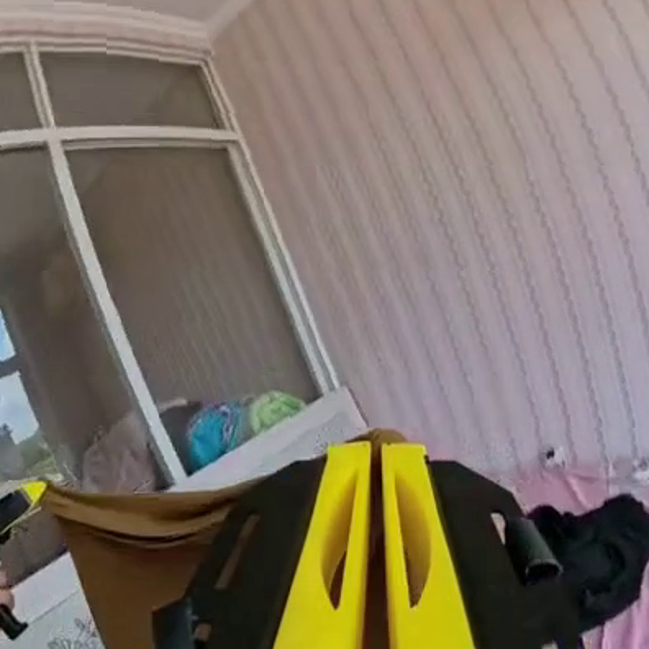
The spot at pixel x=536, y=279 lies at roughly 1.62 m from the camera.
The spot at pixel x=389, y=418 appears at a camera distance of 2.09 m.
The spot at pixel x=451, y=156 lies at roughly 1.69 m from the camera.
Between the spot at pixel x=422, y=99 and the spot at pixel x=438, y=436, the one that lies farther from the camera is the spot at pixel x=438, y=436.
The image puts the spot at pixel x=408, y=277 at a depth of 1.92 m.
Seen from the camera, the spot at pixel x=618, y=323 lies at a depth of 1.46 m.
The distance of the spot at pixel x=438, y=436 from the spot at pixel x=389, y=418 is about 0.25 m.
